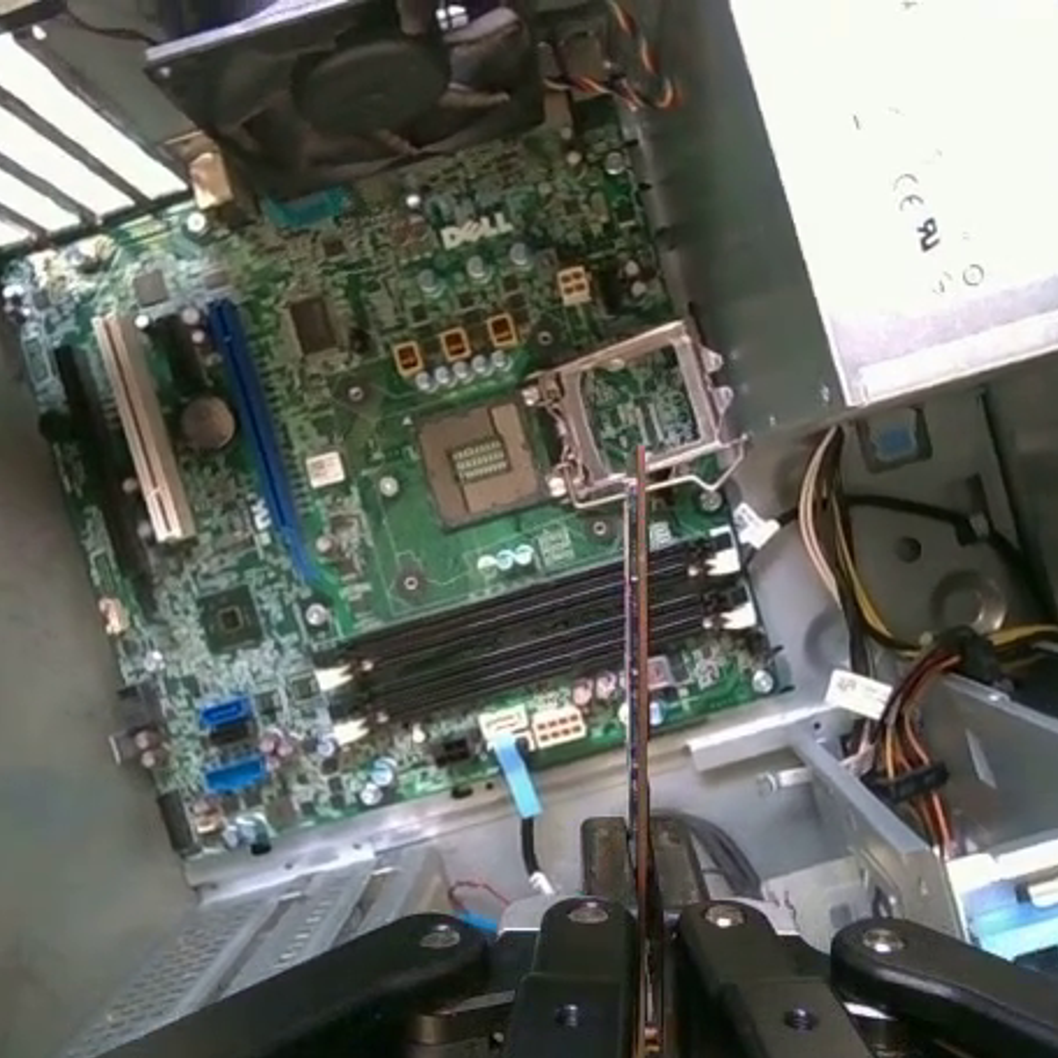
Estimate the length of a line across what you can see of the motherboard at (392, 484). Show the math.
True size ~ 24.9 cm
Edge pixels: (88, 560), (723, 403)
Apparent size = sqrt((723 - 88)**2 + (560 - 403)**2) = 654 px
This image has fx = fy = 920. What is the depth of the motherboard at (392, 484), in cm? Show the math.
Depth = focal length * true size / apparent size = 920 * 24.9 / 654 = 35.0 cm
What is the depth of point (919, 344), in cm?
20.5
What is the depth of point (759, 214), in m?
0.229
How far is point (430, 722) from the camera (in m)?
0.354
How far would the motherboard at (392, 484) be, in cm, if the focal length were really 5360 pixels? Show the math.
Depth = focal length * true size / apparent size = 5360 * 24.9 / 654 = 204.1 cm
